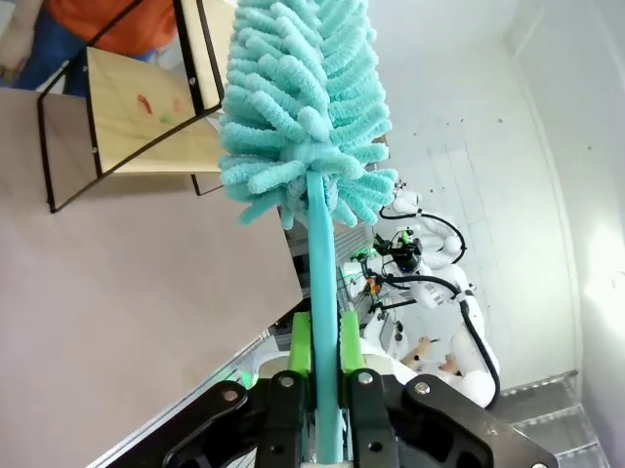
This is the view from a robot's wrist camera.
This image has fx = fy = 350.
<question>depth check: the spot at (271, 395) beyond the spot at (490, 122)? (Y/N)</question>
<answer>N</answer>
<question>What's the camera's distance to the shelf seen at (147, 108)?</question>
<answer>About 47 centimetres</answer>
<question>Ranking the spot at (118, 198) and the spot at (605, 240) by distance from the camera, which comes out farther?</question>
<answer>The spot at (605, 240)</answer>
<question>does the spot at (101, 211) sit closer to the lens than the spot at (389, 334) does
(Y/N)</question>
<answer>Y</answer>
<question>Would the spot at (398, 113) be more than 700 centimetres from the camera in this shot? (Y/N)</question>
<answer>N</answer>
<question>In the actual world, the spot at (389, 334) is how far from the spot at (490, 122)?</question>
<answer>About 234 centimetres</answer>
<question>need distance the spot at (271, 395) to the shelf seen at (147, 108)</question>
<answer>About 52 centimetres</answer>
